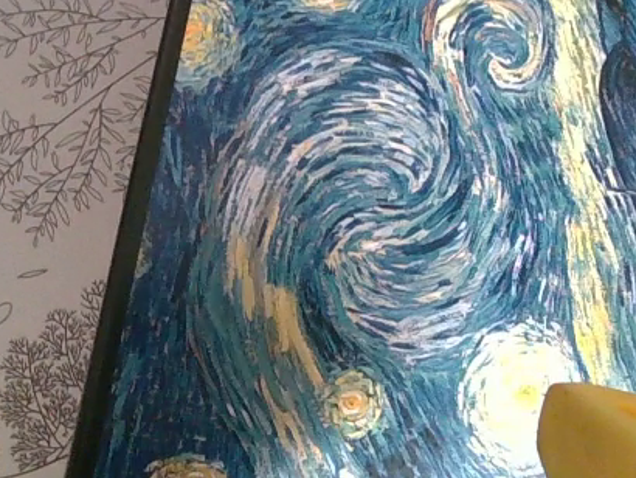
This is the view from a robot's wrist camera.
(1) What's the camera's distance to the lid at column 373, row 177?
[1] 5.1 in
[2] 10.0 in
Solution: 1
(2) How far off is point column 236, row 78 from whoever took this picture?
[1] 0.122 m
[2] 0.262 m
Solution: 1
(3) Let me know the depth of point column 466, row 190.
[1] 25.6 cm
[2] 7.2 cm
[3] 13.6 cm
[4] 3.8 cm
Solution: 3
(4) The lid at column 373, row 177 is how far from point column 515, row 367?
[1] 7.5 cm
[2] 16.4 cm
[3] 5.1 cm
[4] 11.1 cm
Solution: 3
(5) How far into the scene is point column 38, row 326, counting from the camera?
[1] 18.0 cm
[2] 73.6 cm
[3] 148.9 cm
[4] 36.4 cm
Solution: 1
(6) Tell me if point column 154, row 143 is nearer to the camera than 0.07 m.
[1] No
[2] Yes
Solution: 1
